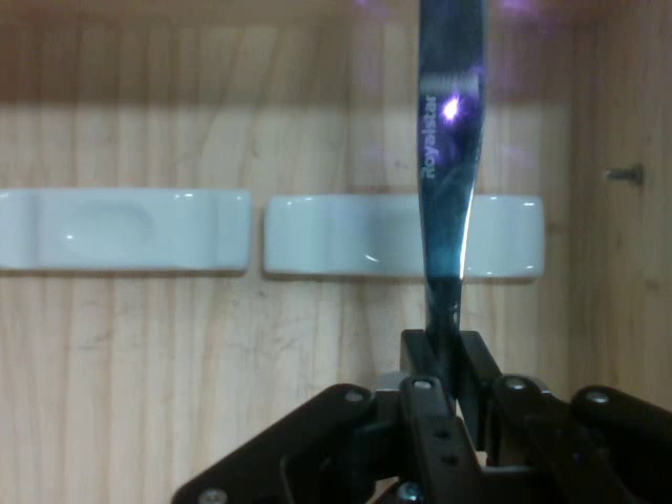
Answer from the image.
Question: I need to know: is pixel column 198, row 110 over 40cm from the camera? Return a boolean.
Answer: false

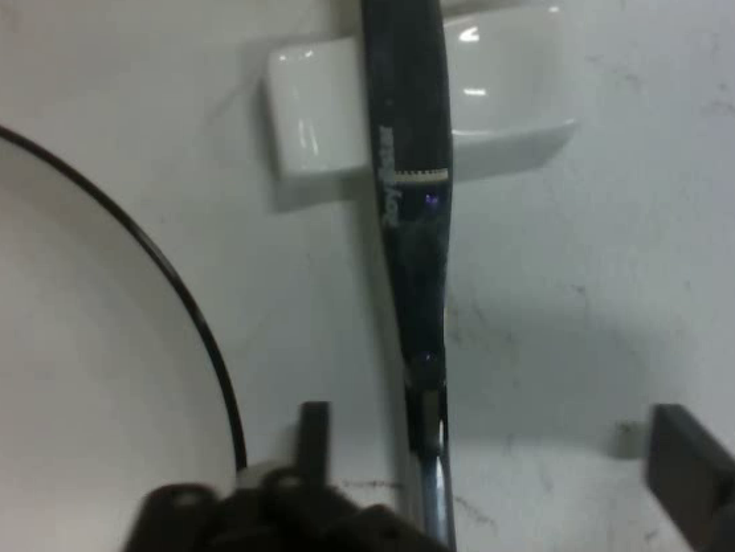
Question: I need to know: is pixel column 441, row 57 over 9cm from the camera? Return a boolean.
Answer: true

